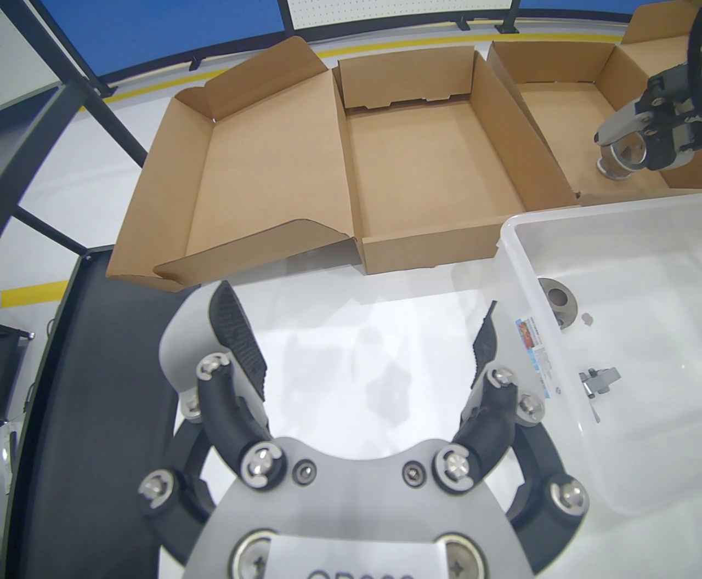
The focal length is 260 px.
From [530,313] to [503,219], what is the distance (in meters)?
0.10

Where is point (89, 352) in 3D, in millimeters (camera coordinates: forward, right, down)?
(462, -479, 113)

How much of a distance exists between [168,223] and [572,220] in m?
0.40

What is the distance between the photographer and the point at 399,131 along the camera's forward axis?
0.38 m

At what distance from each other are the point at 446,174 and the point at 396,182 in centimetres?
6.5

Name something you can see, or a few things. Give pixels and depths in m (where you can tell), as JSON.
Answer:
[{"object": "small metal bracket", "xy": [598, 378], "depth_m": 0.215}, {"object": "ring", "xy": [622, 163]}, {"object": "clear plastic bin", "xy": [507, 231]}, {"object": "round grey bushing", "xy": [560, 305], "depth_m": 0.247}]

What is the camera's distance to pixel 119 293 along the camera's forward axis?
1.652ft

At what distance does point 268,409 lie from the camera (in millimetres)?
250

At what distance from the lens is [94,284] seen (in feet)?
1.74

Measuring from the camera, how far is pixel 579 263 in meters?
0.26

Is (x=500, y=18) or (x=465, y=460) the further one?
(x=500, y=18)

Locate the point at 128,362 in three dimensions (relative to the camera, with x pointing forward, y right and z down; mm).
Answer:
(433, -372, 121)

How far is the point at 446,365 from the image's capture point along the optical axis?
248 mm

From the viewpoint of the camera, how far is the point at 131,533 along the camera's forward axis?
305 mm

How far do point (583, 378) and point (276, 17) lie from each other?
1925 millimetres

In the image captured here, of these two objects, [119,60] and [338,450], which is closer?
[338,450]

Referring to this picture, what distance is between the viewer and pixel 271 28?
51.75 inches

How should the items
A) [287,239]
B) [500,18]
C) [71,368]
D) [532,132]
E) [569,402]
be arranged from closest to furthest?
[569,402], [287,239], [532,132], [71,368], [500,18]
